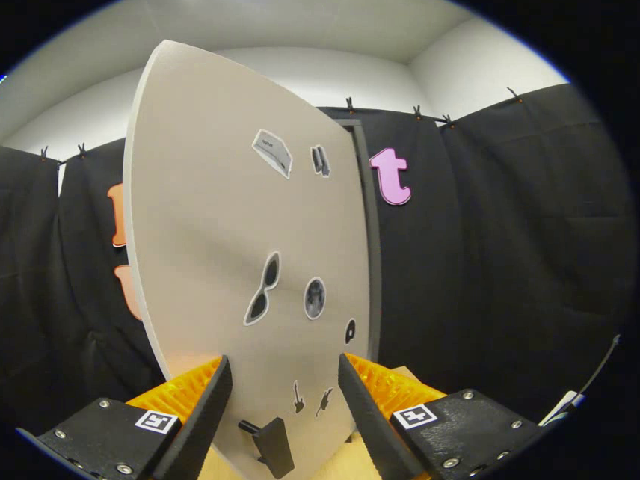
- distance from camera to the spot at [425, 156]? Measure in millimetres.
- 939 millimetres.
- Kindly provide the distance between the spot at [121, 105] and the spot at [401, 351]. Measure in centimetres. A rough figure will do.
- 194 centimetres.
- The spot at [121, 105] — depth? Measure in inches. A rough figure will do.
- 30 inches.
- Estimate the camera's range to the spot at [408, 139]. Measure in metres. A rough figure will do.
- 0.93 metres.
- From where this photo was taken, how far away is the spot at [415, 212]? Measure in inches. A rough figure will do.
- 36 inches.
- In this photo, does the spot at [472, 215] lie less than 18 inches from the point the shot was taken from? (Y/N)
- N.
